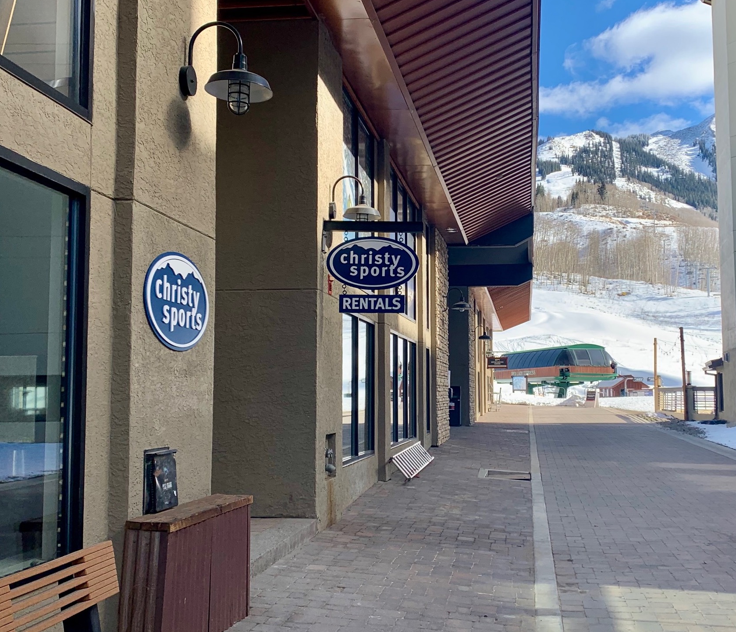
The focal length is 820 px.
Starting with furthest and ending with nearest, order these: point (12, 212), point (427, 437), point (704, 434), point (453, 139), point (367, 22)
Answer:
1. point (704, 434)
2. point (427, 437)
3. point (453, 139)
4. point (367, 22)
5. point (12, 212)

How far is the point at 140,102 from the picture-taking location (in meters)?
4.67

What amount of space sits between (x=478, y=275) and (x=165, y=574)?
61.5ft

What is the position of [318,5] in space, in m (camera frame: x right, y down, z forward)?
(-0.48, -2.99, 7.87)

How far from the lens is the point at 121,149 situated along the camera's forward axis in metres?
4.58

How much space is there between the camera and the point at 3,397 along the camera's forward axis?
12.4ft

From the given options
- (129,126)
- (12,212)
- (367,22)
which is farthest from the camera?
(367,22)

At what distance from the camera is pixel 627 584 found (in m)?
6.36

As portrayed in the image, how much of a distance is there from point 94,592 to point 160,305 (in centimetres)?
169

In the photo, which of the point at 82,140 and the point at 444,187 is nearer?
the point at 82,140

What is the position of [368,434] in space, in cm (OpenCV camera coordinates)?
(0, 167, 1144)

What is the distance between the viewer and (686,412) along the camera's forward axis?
32464 millimetres

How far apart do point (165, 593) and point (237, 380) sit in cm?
401

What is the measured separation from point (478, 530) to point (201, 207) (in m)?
4.80

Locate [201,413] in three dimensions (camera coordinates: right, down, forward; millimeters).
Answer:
(-1099, 645, 5411)

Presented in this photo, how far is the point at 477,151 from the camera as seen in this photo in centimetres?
1339

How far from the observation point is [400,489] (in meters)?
11.4

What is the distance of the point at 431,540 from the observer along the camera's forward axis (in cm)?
796

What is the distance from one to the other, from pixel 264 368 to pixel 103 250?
12.5ft

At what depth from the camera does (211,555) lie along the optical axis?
4.77 meters

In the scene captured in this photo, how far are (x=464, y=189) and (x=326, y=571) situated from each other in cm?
1027

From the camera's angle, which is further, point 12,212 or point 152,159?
point 152,159

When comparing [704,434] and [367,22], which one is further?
[704,434]
